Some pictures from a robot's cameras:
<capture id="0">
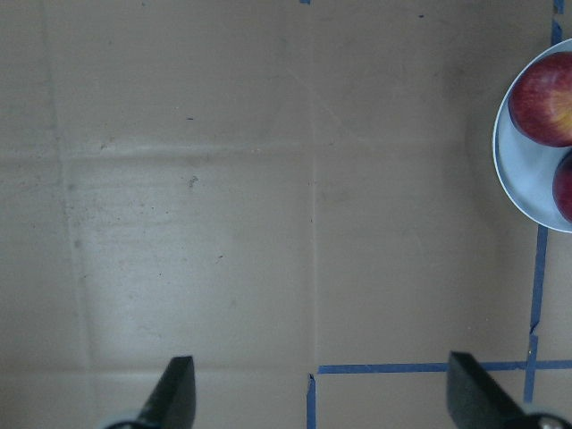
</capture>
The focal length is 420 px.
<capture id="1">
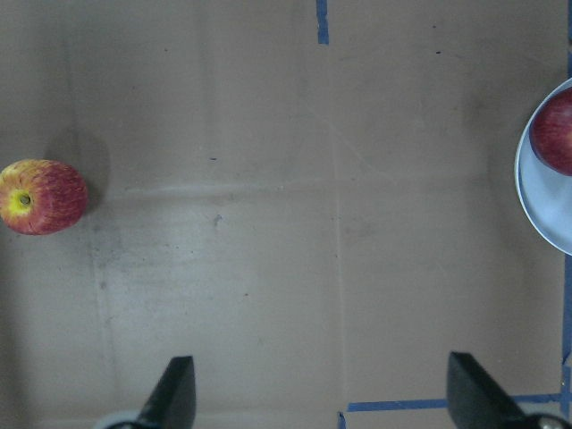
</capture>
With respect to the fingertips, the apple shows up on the left side of the frame.
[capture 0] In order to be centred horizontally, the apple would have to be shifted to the left.
